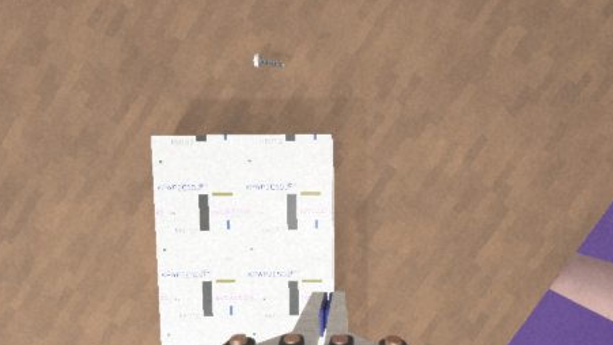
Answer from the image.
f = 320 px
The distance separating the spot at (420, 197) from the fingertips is 22.0cm.
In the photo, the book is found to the left of the gripper.
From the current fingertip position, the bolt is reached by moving 7.6cm to the left, 16.7cm up and 19.9cm forward.
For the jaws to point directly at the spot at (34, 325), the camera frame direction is down.
